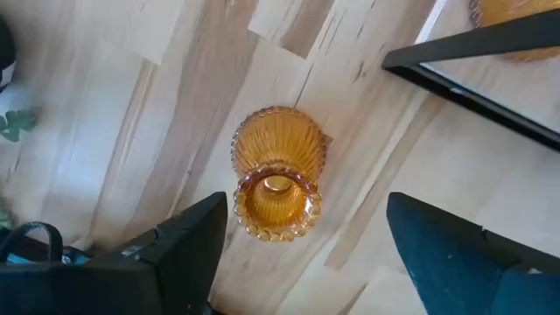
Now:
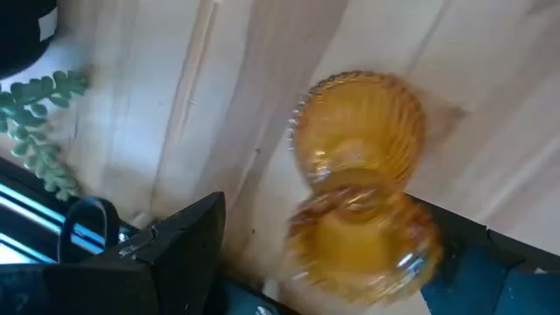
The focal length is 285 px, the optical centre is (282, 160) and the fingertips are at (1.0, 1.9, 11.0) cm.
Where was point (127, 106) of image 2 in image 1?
[73, 141]
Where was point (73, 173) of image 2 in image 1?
[8, 206]
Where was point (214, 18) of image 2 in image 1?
[154, 74]
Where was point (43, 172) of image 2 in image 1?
out of view
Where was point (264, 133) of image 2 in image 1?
[194, 159]
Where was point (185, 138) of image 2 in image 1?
[127, 167]
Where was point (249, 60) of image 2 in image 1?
[181, 105]
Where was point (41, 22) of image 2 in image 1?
[4, 72]
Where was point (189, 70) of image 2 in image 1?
[133, 110]
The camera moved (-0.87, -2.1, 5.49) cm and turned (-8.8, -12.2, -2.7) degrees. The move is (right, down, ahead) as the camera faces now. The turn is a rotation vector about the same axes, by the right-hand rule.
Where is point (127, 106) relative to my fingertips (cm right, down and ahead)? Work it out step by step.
Same point in image 1: (73, 141)
Lens distortion: small
Without the rotation = (73, 141) rotated by (8.8, 12.2, 2.7) degrees = (153, 93)
Disparity in x = 153 - 127 = 26 px
Pixels from centre = 153 - 282 = -129 px
Depth = (focal length × move right - pixels from centre × move ahead) / disparity = (285 × (-0.87) - (-129) × 5.49) / 26 = (-247.95 - (-708.21)) / 26 = 460.26 / 26 = 17.7 cm
Right of the camera = (x - centre x) × depth / focal length = (127 - 282) × 17.7 / 285 = -9.6 cm
Down from the camera = (y - centre y) × depth / focal length = (106 - 160) × 17.7 / 285 = -3.4 cm
From the fingertips = (right, down, depth) - fingertips = (-9.6, -3.4, 17.7) - (1.0, 1.9, 11.0) = (-10.6, -5.3, 6.7) cm
If I closed now, would that point be between the fingertips? no
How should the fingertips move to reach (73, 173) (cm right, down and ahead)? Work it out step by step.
Same point in image 1: (8, 206)
Lens distortion: small
Without the rotation = (8, 206) rotated by (8.8, 12.2, 2.7) degrees = (107, 149)
Disparity in x = 107 - 73 = 34 px
Pixels from centre = 107 - 282 = -175 px
Depth = (focal length × move right - pixels from centre × move ahead) / disparity = (285 × (-0.87) - (-175) × 5.49) / 34 = (-247.95 - (-960.75)) / 34 = 712.8 / 34 = 21.0 cm
Right of the camera ≈ -15.6 cm
Down from the camera ≈ 1.0 cm
From the fingertips = (right, down, depth) - fingertips = (-15.6, 1.0, 21.0) - (1.0, 1.9, 11.0) = (-16.6, -0.9, 10.0) cm
If I closed now, would that point be between the fingertips? no
